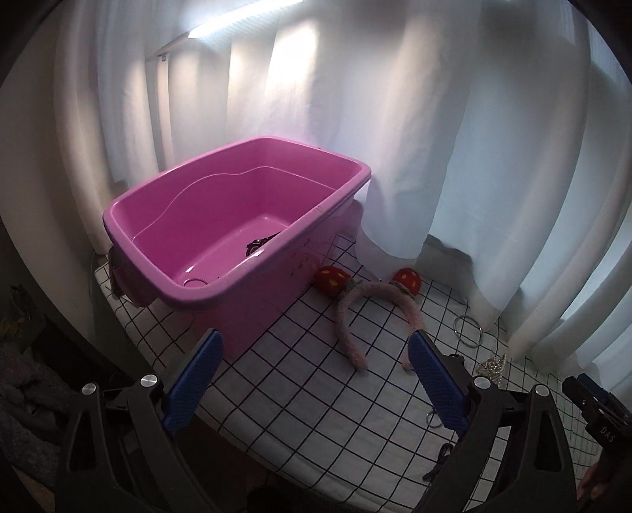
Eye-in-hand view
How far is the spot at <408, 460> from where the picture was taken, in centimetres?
Looks like 22.6 cm.
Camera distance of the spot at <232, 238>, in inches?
Estimated at 19.0 in.
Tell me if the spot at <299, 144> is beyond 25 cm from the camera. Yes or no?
Yes
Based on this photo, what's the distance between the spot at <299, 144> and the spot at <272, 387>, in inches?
Just about 16.0 in.
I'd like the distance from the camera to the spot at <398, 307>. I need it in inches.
Estimated at 16.2 in.
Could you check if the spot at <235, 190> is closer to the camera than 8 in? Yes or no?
No
